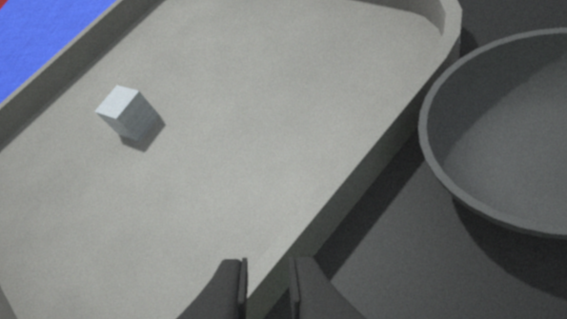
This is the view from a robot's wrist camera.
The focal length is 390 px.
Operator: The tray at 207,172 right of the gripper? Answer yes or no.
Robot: no
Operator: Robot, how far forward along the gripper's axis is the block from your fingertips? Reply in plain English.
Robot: In the pointing direction, the distance still to close between the jaws and the block is 14.7cm.
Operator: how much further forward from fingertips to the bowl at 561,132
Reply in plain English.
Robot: Looking down the gripper's axis, the fingertips are behind the bowl by 5.9cm.
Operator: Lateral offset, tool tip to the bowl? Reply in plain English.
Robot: To be in line with the bowl, the fingertips should slide 12.2cm to the right.
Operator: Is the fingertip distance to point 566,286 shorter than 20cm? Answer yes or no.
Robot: yes
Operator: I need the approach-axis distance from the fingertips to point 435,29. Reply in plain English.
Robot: In the gripper's forward direction, the gap from the tips to point 435,29 measures 13.5cm.
